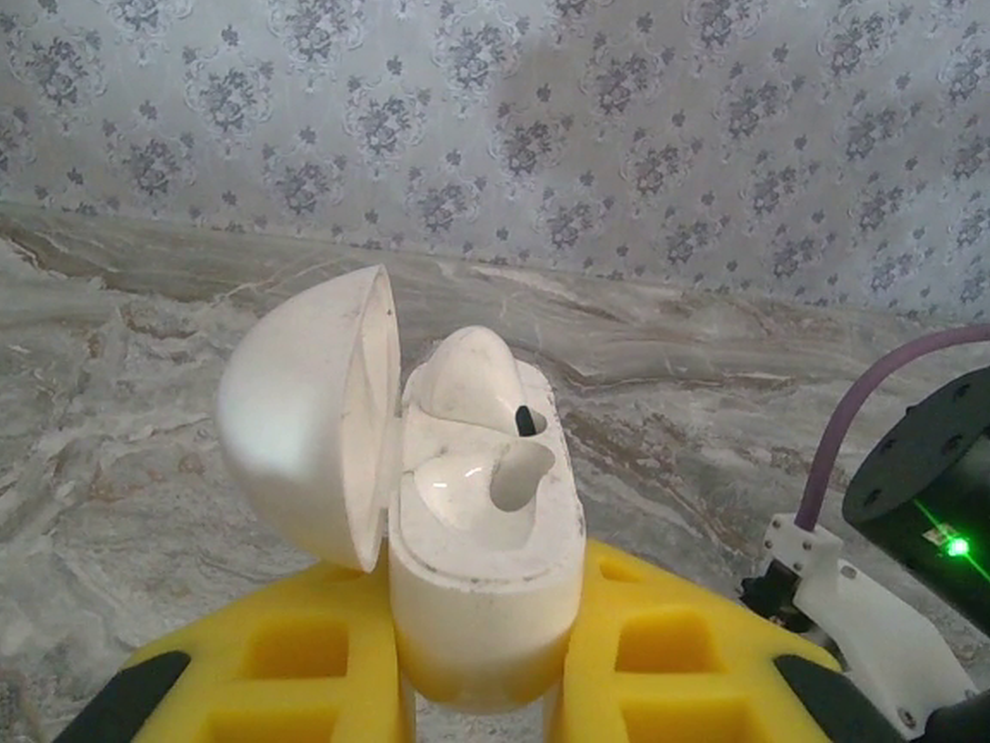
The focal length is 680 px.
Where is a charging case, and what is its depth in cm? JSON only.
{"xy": [461, 597], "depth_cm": 6.2}
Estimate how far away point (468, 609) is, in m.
0.063
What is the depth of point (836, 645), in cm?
23.9
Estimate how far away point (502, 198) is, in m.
0.579
